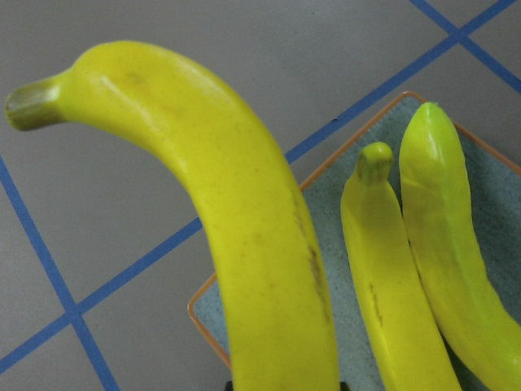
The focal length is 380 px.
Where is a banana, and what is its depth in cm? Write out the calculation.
Location: (140, 91)
Edge pixels: (80, 56), (337, 361)
Size in pixels = √((337 − 80)² + (361 − 56)²) = 399 px
True size ≈ 14.9 cm
Depth = focal length × true size / size in pixels = 380 × 14.9 / 399 = 14.2 cm
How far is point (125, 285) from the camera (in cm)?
30.7
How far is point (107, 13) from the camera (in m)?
0.388
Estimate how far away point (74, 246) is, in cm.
32.2
